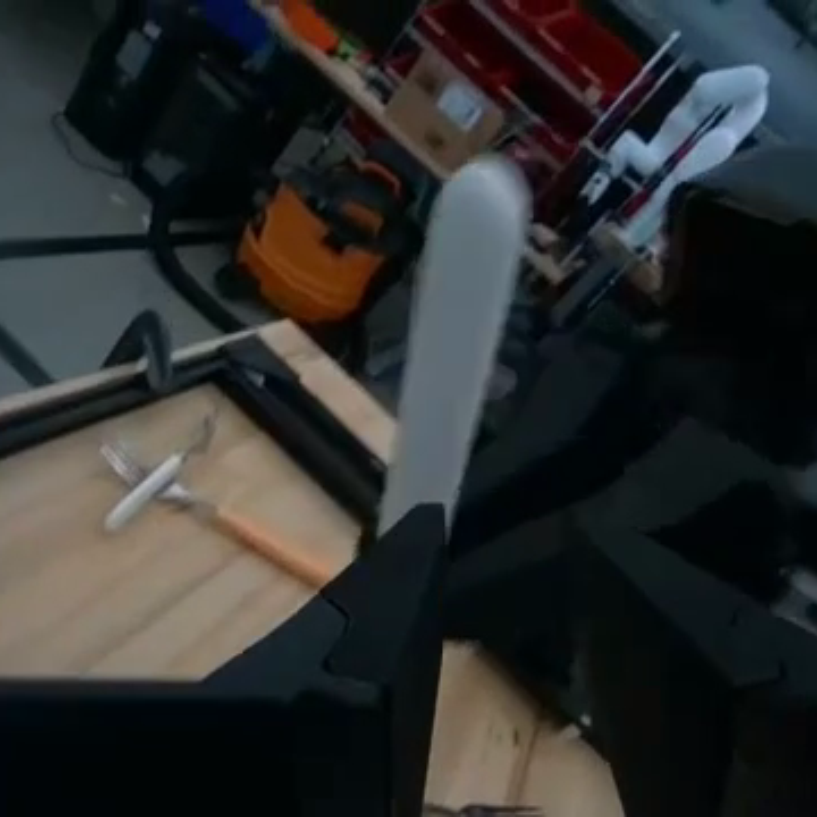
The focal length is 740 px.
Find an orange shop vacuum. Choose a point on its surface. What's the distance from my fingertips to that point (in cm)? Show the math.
Where the fingertips would meet: pixel (515, 543), depth ≈ 11.0 cm
Orange shop vacuum: pixel (330, 241), depth ≈ 254.2 cm
Forward = object depth - fingertip depth = 254.2 - 11.0 = 243.2 cm
Right of the fingertips ≈ -41.5 cm
Down from the fingertips ≈ -62.0 cm
Straight-line distance = sqrt(forward^2 + right^2 + down^2) = sqrt(243.2^2 + (-41.5)^2 + (-62.0)^2) = 254.4 cm
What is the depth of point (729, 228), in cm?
17.4
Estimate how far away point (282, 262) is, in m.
2.580
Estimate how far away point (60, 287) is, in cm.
202.1
